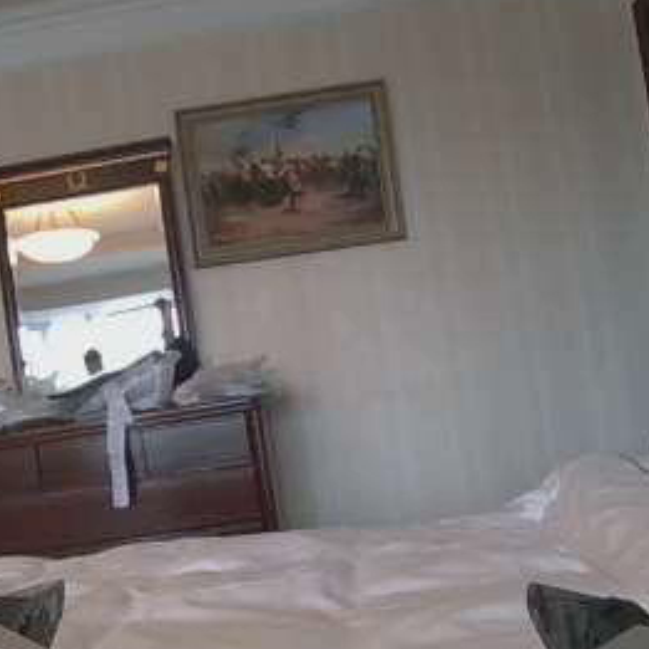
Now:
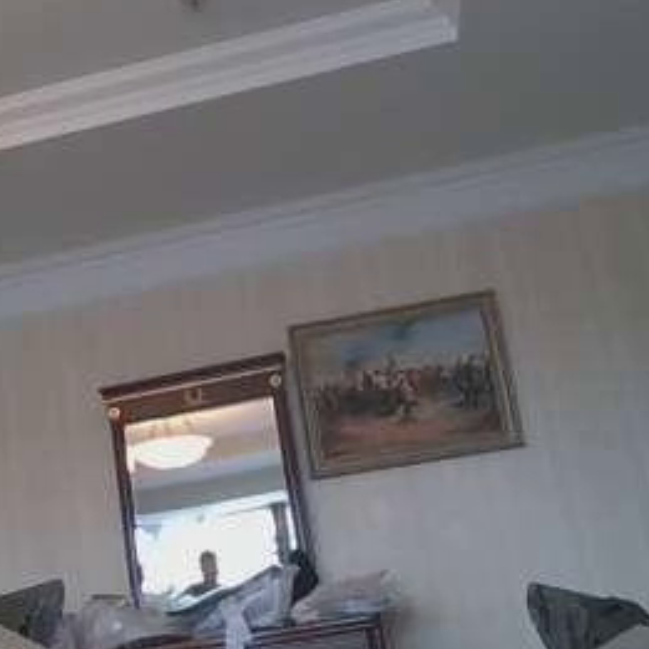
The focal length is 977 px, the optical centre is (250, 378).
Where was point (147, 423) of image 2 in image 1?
[30, 211]
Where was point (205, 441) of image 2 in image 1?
[91, 235]
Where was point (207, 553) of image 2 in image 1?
[93, 351]
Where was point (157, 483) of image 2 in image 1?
[43, 279]
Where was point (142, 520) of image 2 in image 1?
[28, 317]
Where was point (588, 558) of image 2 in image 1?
[459, 348]
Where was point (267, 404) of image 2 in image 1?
[152, 192]
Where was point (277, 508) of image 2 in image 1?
[163, 305]
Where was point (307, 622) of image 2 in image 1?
[188, 405]
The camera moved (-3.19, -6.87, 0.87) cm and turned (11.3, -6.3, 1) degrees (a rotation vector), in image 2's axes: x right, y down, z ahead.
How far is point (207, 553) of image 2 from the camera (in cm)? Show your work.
In image 1: (93, 351)
Lens distortion: small
Corrected for the turn = (93, 351) rotated by (-11.3, 6.3, -1) degrees = (202, 547)
Shift in y = 547 - 553 = -6 px, too small to triangulate
Depth ≈ 373.6 cm
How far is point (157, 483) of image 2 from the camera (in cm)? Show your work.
In image 1: (43, 279)
Lens distortion: small
Corrected for the turn = (43, 279) rotated by (-11.3, 6.3, -1) degrees = (153, 475)
Shift in y = 475 - 483 = -8 px, too small to triangulate
Depth ≈ 383.1 cm
